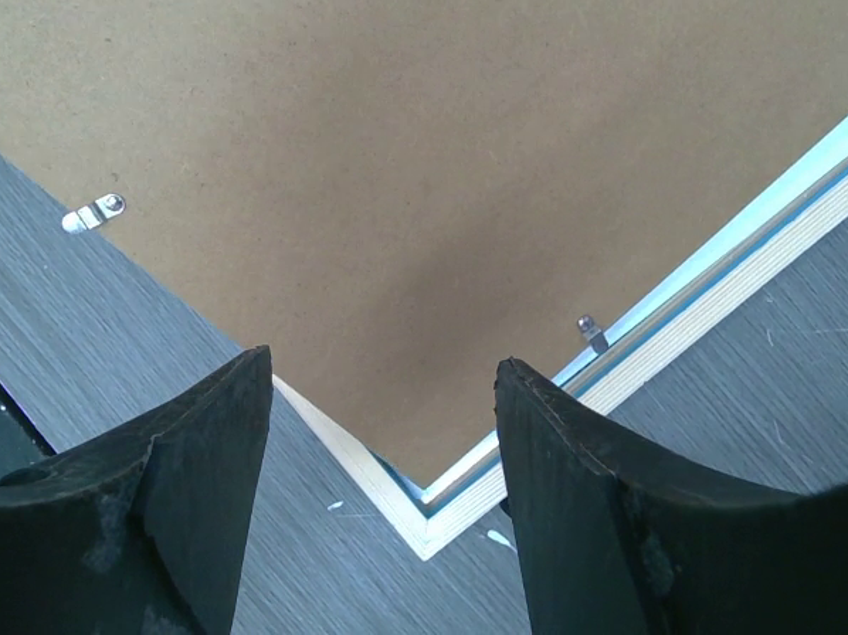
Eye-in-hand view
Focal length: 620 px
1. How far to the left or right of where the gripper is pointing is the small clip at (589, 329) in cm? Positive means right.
9.7
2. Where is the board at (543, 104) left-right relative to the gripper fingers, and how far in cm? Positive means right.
6.3
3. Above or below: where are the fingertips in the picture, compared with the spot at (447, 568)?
above
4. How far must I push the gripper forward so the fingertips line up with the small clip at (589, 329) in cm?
9.2
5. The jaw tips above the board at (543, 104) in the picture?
no
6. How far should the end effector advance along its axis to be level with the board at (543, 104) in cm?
13.0
